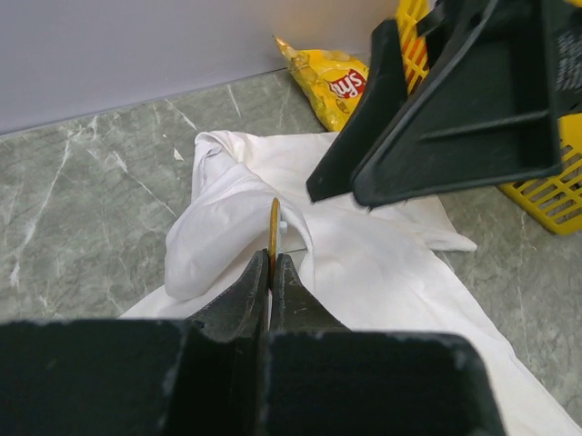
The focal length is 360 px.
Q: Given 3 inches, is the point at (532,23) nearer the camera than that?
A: no
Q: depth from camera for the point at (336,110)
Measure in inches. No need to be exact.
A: 18 inches
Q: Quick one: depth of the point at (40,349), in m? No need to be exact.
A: 0.03 meters
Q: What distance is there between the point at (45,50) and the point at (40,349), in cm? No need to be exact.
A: 40 centimeters
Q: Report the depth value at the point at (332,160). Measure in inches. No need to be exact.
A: 8 inches
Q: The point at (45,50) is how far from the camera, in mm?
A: 328 millimeters
